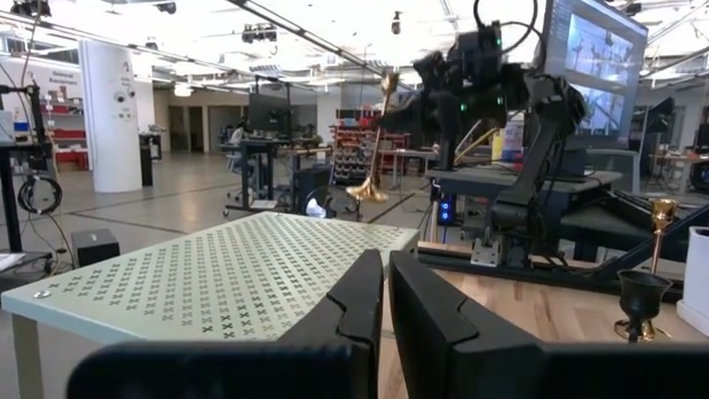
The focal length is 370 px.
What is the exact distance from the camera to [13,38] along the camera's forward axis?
13.529 ft

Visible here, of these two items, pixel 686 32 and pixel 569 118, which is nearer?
pixel 569 118

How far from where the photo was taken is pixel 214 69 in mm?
4710

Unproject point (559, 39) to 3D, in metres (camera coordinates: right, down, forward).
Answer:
(0.496, -0.387, 0.894)

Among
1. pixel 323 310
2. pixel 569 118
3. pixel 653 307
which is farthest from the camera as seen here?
pixel 569 118

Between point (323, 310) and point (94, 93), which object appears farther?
point (94, 93)

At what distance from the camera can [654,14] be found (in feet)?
12.478

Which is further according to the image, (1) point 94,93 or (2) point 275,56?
(2) point 275,56

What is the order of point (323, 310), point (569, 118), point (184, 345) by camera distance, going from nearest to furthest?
point (184, 345) → point (323, 310) → point (569, 118)

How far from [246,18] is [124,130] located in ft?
6.329

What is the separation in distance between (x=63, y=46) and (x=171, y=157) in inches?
67.64

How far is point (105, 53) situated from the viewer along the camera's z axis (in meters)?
3.855

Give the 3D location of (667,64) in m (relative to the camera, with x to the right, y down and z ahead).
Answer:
(3.371, -1.451, 3.981)

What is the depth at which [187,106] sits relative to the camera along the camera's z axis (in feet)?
16.147

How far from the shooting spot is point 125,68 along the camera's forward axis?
397.2 cm

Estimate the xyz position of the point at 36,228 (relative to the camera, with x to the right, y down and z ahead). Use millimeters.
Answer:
(-2435, 224, 2789)

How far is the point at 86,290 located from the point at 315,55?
185.06 inches

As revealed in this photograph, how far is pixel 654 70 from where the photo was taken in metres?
4.044

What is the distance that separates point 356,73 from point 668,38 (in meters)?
3.362

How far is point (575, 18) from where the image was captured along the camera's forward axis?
0.930 meters

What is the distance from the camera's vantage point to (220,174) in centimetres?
463.4

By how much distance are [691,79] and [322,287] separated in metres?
5.387

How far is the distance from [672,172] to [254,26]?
5.028 metres
